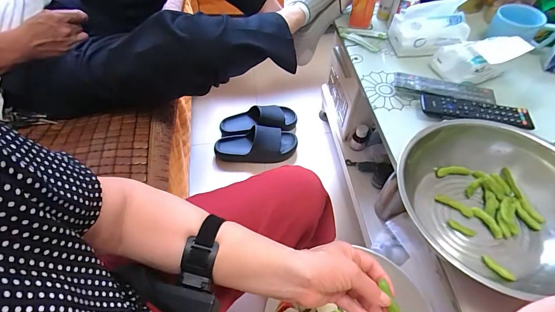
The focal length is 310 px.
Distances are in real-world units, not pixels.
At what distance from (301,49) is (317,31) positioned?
2.60 inches

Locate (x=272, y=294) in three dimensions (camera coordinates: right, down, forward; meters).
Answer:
(-0.007, 0.150, 0.340)

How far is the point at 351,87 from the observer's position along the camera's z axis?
0.85 metres

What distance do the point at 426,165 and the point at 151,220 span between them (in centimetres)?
43.9

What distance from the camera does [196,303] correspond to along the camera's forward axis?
319 mm

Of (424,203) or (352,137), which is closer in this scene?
(424,203)

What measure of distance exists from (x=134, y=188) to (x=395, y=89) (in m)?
0.55

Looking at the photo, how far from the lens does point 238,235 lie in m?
0.35

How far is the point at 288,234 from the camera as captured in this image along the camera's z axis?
0.45 metres

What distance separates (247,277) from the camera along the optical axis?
0.34 metres

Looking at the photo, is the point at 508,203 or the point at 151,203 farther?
the point at 508,203

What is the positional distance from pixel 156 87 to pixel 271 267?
1.339 feet

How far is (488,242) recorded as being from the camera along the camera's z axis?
0.49 m

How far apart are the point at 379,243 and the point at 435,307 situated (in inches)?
7.90

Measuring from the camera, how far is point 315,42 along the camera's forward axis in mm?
851

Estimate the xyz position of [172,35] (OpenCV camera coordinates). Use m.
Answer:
(-0.170, -0.194, 0.480)

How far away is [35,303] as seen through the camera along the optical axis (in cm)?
18.9

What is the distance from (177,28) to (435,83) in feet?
1.67

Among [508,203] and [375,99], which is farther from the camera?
[375,99]

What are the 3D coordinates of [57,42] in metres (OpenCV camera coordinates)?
(-0.456, -0.235, 0.599)

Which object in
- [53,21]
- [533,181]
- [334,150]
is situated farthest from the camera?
[334,150]

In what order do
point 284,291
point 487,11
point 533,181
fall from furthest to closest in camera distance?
point 487,11, point 533,181, point 284,291

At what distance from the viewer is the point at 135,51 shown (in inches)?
20.18
